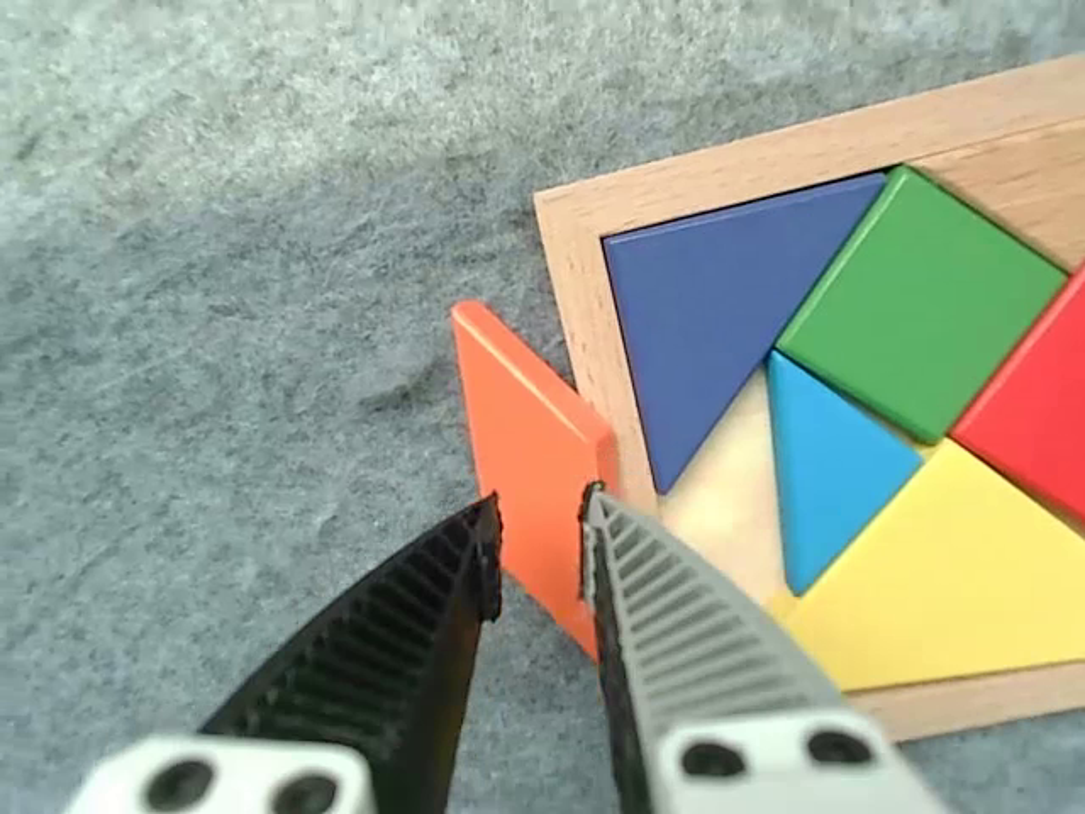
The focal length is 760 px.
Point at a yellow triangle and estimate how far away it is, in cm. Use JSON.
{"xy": [962, 584], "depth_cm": 14.0}
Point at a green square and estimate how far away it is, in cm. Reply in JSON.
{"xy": [928, 295], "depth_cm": 12.6}
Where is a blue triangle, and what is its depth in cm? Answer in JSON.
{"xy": [709, 284], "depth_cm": 12.8}
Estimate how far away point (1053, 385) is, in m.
0.129
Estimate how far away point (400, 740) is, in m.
0.081
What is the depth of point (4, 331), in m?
0.141
